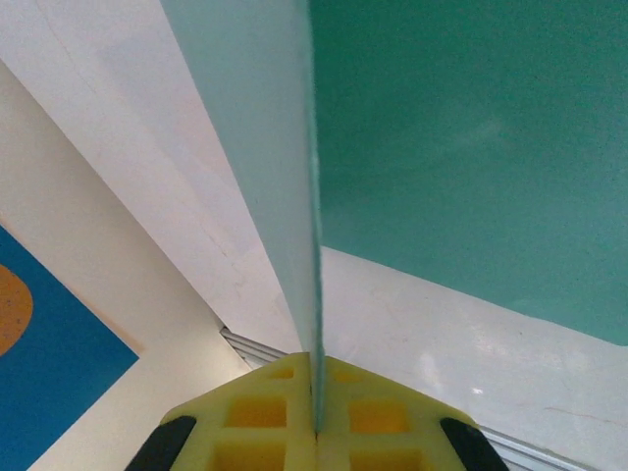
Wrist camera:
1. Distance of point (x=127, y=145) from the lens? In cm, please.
40.8cm
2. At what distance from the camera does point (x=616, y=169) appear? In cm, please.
14.1cm
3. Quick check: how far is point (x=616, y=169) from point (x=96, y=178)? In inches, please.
24.5in
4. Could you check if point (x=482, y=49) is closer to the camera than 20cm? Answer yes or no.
yes
